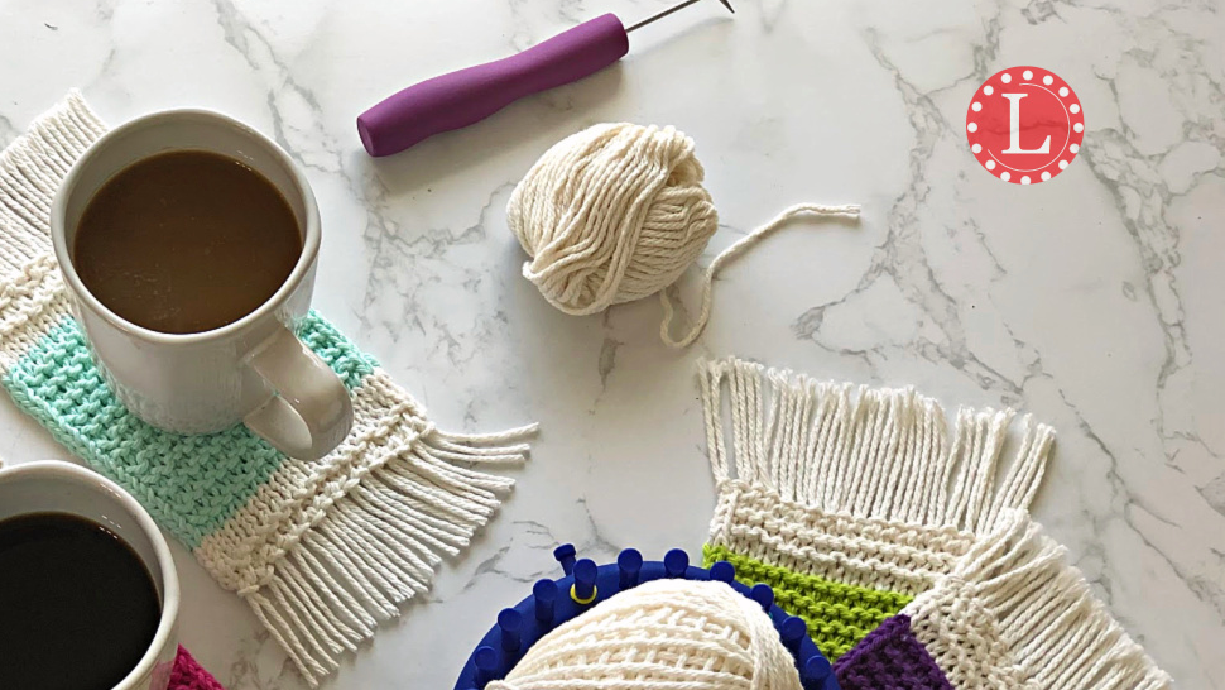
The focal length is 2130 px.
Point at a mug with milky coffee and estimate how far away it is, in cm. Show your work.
Position in the image: (201, 278)
Endpoints: (126, 123), (294, 456)
Span in pixels = √((294 - 126)² + (456 - 123)²) = 373 px
True span ≈ 12.3 cm
Depth = focal length × true span / span in pixels = 2130 × 12.3 / 373 = 70.2 cm
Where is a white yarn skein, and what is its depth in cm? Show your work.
Position in the image: (624, 220)
Endpoints: (508, 217), (856, 214)
Span in pixels = √((856 - 508)² + (217 - 214)²) = 348 px
True span ≈ 12.5 cm
Depth = focal length × true span / span in pixels = 2130 × 12.5 / 348 = 76.5 cm
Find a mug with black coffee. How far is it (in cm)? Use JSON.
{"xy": [52, 633], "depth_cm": 66.8}
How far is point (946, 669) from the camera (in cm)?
75.4
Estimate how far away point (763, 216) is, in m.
0.810
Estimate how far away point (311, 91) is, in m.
0.818
